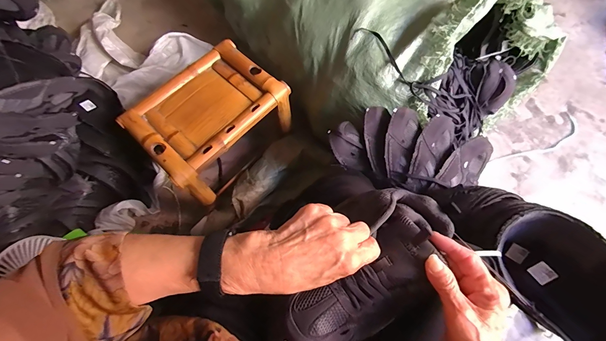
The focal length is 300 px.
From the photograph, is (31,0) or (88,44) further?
(88,44)

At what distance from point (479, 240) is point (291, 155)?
1.770ft

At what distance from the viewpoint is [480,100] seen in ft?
2.332

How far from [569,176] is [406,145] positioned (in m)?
0.679

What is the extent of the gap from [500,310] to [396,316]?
0.124 metres

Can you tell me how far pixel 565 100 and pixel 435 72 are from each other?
73.9cm

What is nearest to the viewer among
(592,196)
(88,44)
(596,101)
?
(592,196)

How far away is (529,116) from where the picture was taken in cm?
100.8

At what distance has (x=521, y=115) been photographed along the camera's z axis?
1.012 m

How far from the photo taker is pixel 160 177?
35.90 inches

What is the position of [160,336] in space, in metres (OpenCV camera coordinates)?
(-0.175, 0.205, 0.368)

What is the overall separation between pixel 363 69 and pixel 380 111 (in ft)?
0.367

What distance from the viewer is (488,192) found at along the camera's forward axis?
50.1cm

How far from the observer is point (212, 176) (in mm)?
971

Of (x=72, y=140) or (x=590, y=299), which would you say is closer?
(x=590, y=299)

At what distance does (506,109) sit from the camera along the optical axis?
3.027 ft

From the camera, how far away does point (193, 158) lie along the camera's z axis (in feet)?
2.270

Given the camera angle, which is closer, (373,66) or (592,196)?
(373,66)

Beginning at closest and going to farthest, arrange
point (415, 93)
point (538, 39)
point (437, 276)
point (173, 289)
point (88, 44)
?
point (173, 289) → point (437, 276) → point (415, 93) → point (538, 39) → point (88, 44)

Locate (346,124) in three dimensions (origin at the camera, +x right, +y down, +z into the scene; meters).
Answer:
(0.094, -0.098, 0.641)

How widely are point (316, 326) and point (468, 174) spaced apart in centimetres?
44.3

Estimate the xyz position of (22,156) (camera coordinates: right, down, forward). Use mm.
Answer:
(-559, -27, 594)

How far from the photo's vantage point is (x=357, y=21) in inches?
27.31
